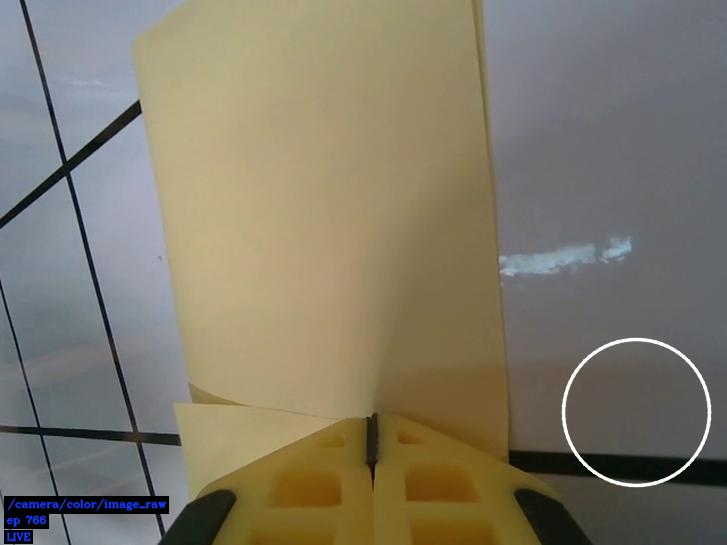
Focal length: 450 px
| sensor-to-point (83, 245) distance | 16.1 centimetres |
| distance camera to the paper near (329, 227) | 9.5 centimetres |
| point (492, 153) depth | 7.3 centimetres |
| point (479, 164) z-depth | 7.4 centimetres |
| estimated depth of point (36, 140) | 16.9 centimetres |
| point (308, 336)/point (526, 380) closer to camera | Point (526, 380) |
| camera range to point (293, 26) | 9.2 centimetres |
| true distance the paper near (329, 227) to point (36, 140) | 14.5 centimetres |
